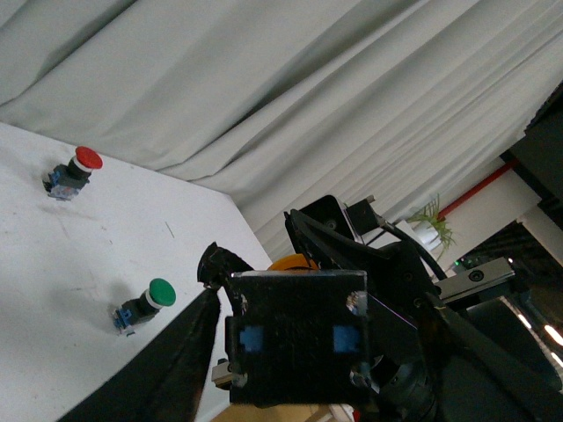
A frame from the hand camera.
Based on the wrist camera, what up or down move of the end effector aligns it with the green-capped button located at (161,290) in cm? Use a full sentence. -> The gripper's vertical error to the green-capped button located at (161,290), expressed in its own frame, is 22.1 centimeters down.
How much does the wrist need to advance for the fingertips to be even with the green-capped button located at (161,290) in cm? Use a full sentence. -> The forward offset of the green-capped button located at (161,290) from the gripper's fingertips along the tool axis is 24.5 centimeters.
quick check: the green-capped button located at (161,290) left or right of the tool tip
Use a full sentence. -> Relative to the gripper, the green-capped button located at (161,290) is on the left.
